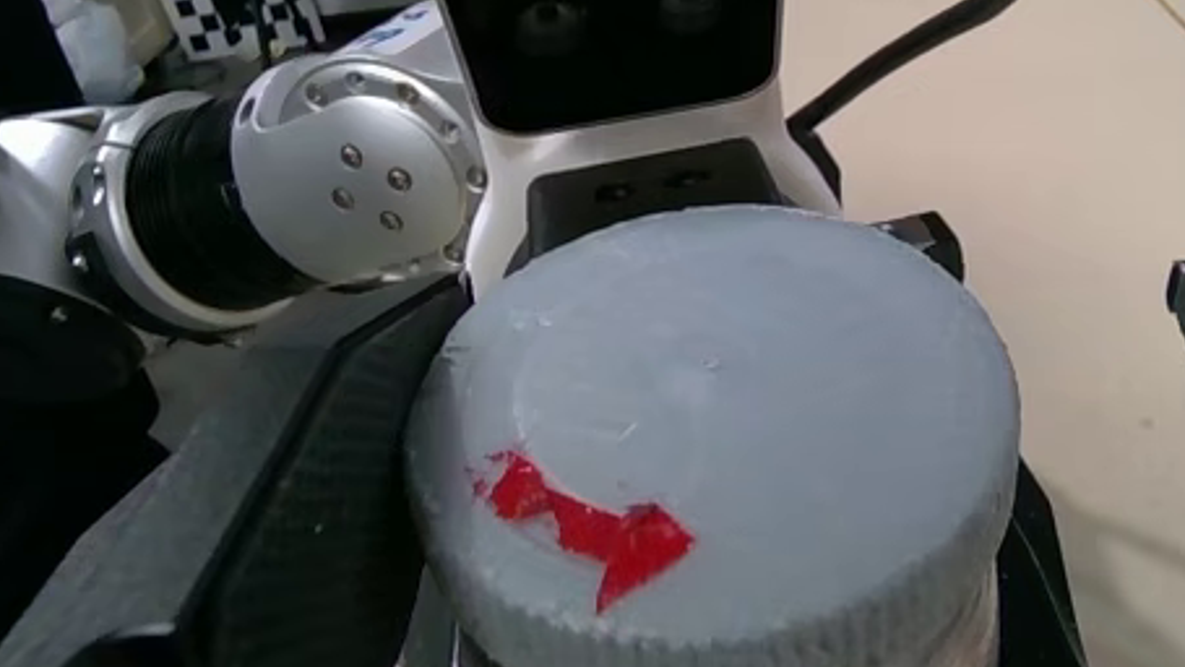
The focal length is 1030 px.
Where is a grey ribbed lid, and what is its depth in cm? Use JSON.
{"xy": [772, 376], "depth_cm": 7.8}
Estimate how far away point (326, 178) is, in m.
0.23
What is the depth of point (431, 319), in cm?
8.6
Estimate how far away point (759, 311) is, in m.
0.08
